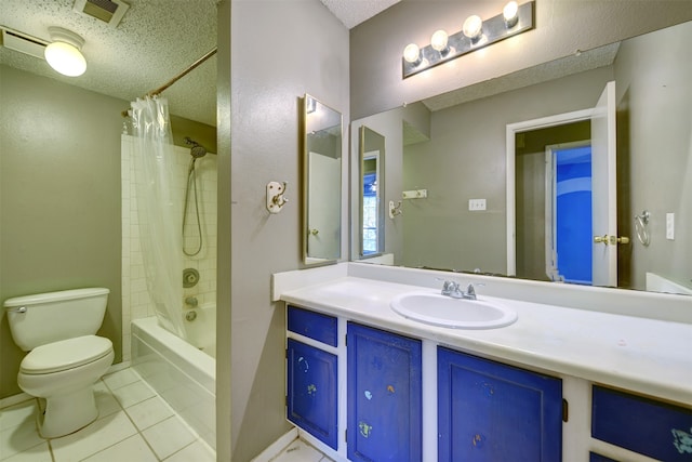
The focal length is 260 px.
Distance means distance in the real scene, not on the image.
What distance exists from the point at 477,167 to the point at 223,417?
1.77 meters

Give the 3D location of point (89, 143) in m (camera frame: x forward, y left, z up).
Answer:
(2.03, 2.01, 0.68)

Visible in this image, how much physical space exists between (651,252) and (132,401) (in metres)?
2.94

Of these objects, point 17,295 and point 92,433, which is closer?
point 92,433

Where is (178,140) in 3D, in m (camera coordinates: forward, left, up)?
(2.51, 1.62, 0.88)

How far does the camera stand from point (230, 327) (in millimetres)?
1162

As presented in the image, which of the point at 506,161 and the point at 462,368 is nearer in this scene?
the point at 462,368

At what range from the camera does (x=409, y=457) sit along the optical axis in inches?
38.0

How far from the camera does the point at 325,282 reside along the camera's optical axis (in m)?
1.57

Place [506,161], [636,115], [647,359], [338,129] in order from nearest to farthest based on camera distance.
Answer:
1. [647,359]
2. [636,115]
3. [506,161]
4. [338,129]

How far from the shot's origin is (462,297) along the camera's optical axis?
1219 millimetres

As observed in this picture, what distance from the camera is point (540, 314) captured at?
1.03 metres

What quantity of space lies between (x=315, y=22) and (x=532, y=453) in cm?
216

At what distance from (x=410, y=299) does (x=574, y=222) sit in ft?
2.65

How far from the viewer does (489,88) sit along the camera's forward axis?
1.32 meters

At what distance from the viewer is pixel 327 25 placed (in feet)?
5.32

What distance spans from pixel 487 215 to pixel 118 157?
9.27 feet

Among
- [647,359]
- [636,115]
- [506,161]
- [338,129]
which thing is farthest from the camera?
[338,129]

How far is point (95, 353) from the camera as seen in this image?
156cm

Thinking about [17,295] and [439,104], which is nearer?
[439,104]

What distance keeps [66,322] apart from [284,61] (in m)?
2.28

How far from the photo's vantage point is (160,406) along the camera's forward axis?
5.71ft

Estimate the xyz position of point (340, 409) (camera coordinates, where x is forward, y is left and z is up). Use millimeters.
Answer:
(1180, 27, -813)
